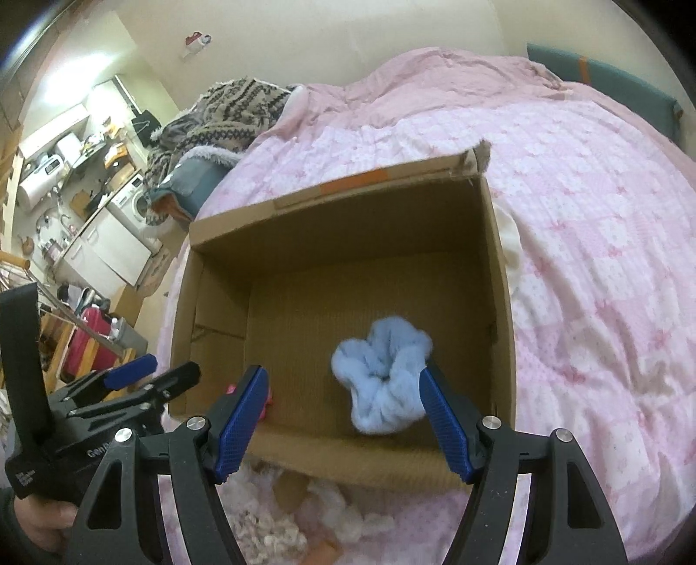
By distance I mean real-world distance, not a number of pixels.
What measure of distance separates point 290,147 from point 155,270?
2.147 meters

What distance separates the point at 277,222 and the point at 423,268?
14.0cm

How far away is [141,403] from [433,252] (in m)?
0.265

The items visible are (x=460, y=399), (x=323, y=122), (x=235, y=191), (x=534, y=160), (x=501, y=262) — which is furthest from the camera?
(x=323, y=122)

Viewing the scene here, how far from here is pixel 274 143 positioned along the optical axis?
716 mm

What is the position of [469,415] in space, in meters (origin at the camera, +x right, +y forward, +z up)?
(0.042, 0.078, -0.039)

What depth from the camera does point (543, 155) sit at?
343mm

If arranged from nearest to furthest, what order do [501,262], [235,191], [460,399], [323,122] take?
[460,399] < [501,262] < [235,191] < [323,122]

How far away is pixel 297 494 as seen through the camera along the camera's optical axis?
0.668ft

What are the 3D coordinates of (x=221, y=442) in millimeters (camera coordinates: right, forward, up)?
(-38, 68, -43)

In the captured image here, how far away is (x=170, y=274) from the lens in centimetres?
182.7

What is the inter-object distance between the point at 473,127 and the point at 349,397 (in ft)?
2.112

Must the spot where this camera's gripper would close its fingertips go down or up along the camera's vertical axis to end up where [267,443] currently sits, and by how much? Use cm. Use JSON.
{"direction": "down", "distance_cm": 7.7}

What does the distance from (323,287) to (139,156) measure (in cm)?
328.5

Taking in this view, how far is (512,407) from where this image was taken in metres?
0.105

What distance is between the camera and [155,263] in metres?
2.194

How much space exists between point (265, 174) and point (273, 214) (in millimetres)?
497

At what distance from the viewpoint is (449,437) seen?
77mm

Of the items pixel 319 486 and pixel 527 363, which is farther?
pixel 527 363

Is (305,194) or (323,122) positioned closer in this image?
(305,194)

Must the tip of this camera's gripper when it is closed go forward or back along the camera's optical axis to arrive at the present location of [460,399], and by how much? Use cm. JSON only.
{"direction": "back", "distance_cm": 4.2}

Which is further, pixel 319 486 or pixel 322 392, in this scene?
pixel 322 392

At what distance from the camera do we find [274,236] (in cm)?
23.5

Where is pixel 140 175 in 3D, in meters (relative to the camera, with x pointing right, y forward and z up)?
(-2.313, 2.102, 1.421)

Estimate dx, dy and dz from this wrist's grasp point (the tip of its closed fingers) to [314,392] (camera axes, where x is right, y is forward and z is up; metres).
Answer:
(-0.032, 0.128, -0.055)

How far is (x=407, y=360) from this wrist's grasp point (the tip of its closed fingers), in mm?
68

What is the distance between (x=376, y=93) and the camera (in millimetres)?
986
